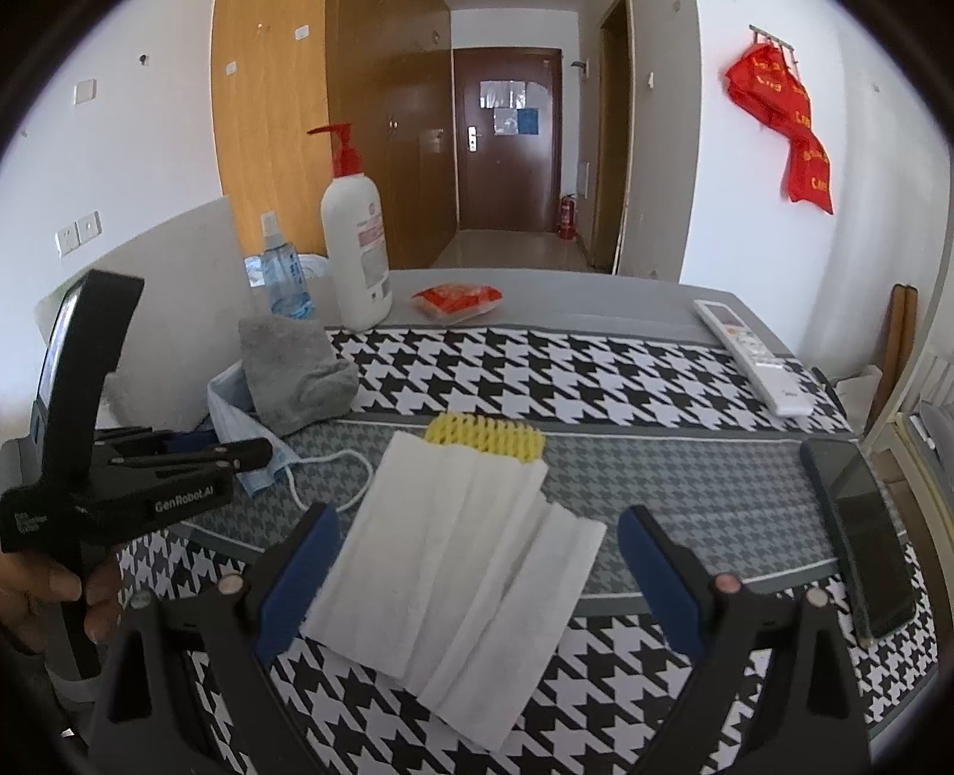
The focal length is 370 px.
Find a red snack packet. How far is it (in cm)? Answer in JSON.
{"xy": [457, 298], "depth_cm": 32.3}
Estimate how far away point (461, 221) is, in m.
3.462
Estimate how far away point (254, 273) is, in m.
1.214
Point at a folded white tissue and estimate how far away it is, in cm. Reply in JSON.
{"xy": [454, 573], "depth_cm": 13.9}
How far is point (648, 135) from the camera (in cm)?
117.0
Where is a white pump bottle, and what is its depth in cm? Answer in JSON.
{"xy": [355, 239], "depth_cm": 27.8}
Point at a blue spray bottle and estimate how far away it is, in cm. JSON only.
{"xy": [284, 269], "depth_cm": 33.1}
